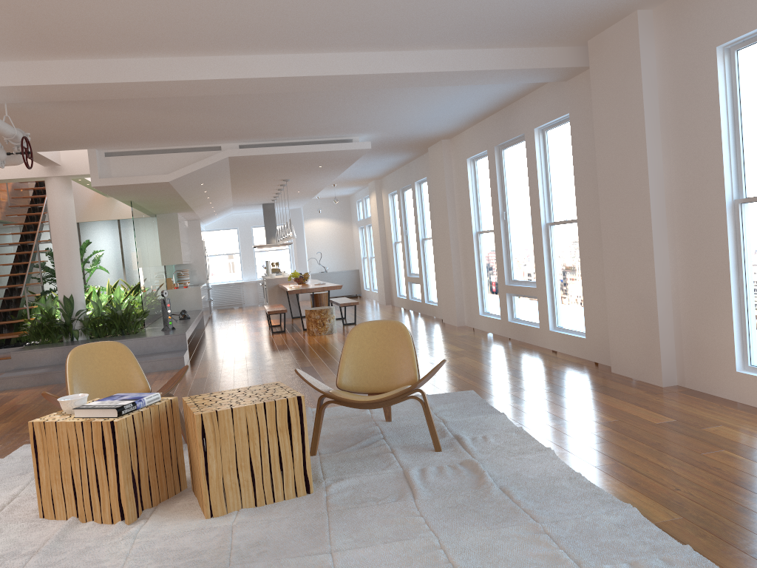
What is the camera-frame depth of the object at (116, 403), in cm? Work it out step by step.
Edges: (78, 417), (158, 392)
Physical size across the line of sight ≈ 43.9 cm
Apparent size = √((158 - 78)² + (417 - 392)²) = 84 px
Focal length ≈ 660 px
Distance from the camera = focal length × physical size / apparent size = 660 × 43.9 / 84 = 344.9 cm
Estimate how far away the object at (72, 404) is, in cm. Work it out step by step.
Edges: (57, 401), (88, 394)
Physical size across the line of sight ≈ 16.3 cm
Apparent size = √((88 - 57)² + (401 - 394)²) = 32 px
Distance from the camera = focal length × physical size / apparent size = 660 × 16.3 / 32 = 336.2 cm
